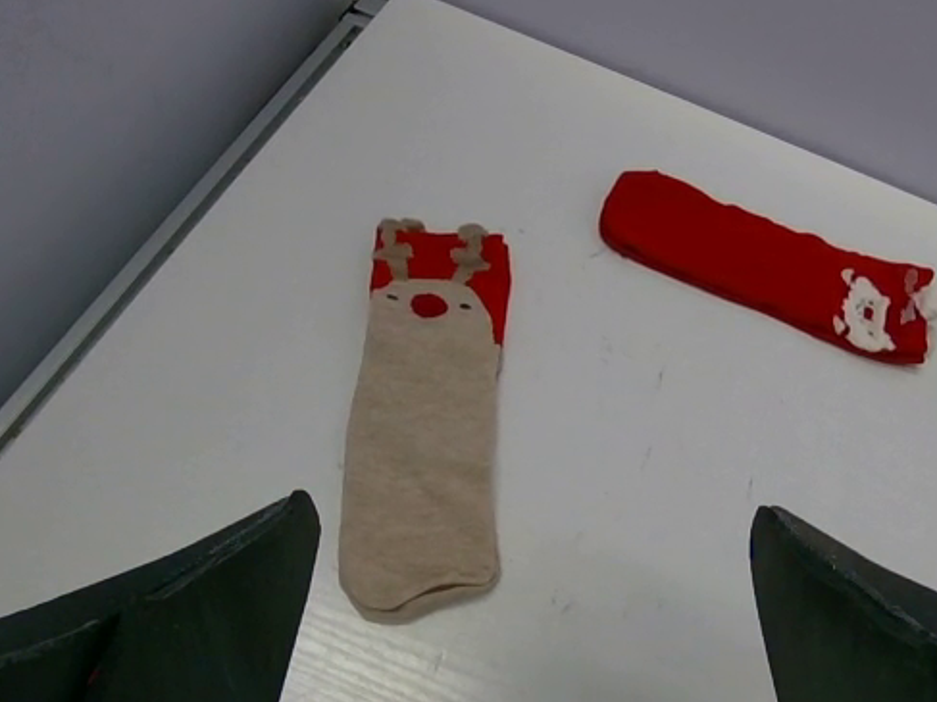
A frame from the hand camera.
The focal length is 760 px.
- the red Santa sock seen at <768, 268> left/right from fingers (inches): right 6
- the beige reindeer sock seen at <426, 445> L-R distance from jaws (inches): left 3
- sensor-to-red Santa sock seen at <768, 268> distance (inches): 20
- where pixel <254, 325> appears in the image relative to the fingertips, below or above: above
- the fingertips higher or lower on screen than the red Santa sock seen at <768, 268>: lower
